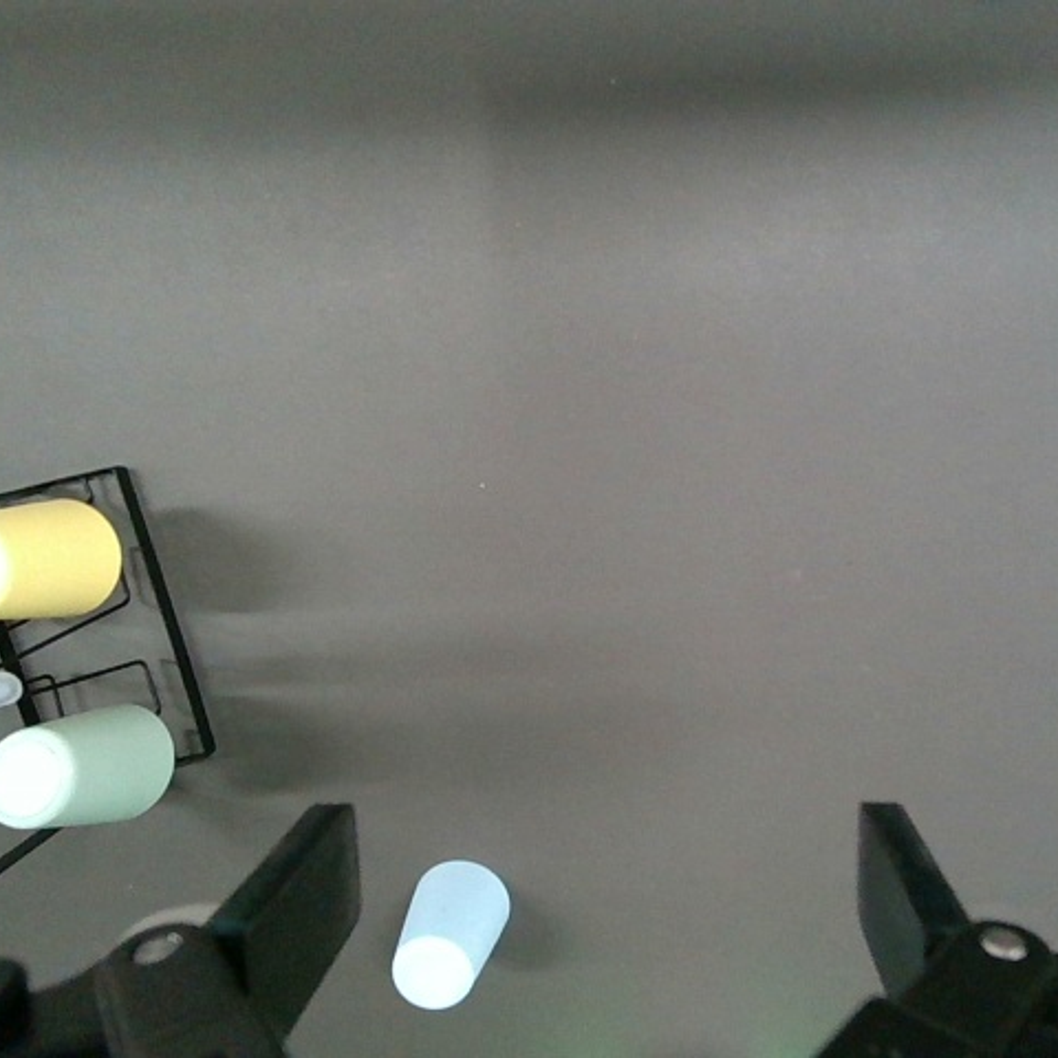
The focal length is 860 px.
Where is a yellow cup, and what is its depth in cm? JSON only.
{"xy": [31, 560], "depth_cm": 48.5}
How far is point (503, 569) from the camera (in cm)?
61.8
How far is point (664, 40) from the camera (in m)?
0.549
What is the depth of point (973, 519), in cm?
60.3
